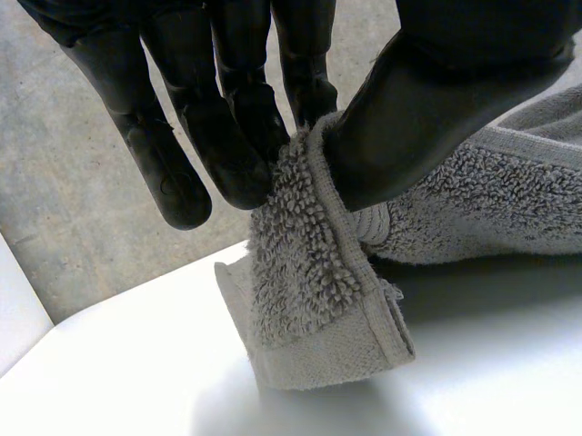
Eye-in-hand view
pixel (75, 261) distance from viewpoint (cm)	56.2
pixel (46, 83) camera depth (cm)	52.1
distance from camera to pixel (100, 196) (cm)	55.7
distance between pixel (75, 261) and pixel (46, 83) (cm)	27.1
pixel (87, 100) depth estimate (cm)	53.5
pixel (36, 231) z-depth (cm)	54.5
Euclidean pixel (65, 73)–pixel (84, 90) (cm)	3.3
